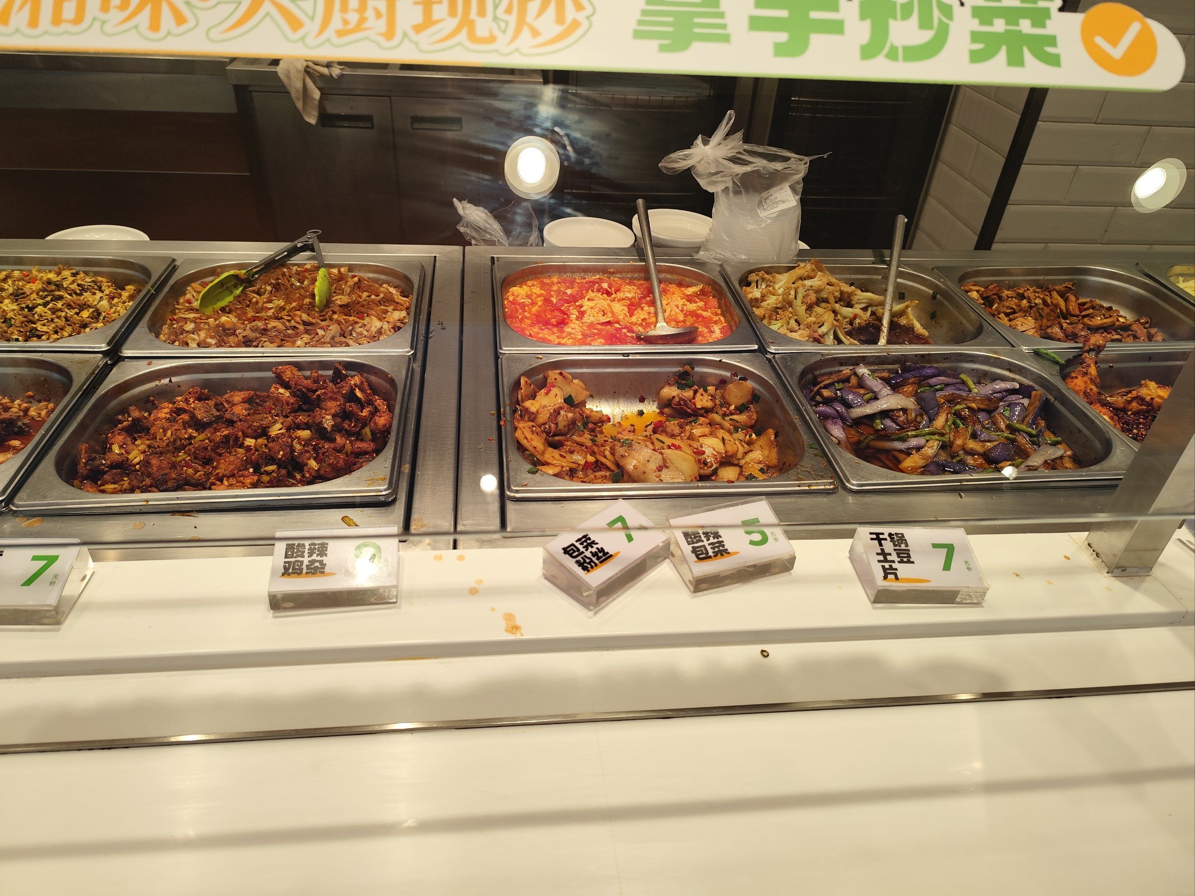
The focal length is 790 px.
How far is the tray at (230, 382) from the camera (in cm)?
83.5
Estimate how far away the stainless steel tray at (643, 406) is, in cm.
88.2
